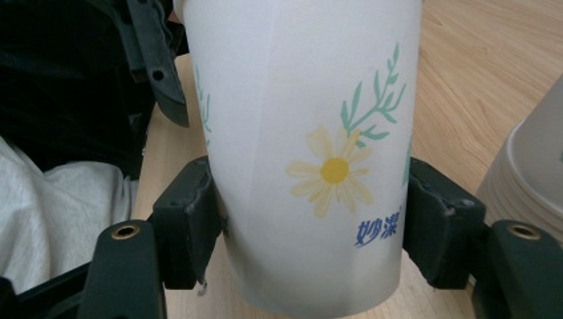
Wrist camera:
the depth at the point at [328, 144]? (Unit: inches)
2.5 inches
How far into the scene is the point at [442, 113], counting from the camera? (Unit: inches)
11.1 inches
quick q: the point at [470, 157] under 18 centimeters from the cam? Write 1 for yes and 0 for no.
0
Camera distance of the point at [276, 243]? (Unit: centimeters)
7.4 centimeters
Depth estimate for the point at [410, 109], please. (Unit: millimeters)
70 millimeters
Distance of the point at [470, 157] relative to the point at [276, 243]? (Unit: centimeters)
23.4 centimeters
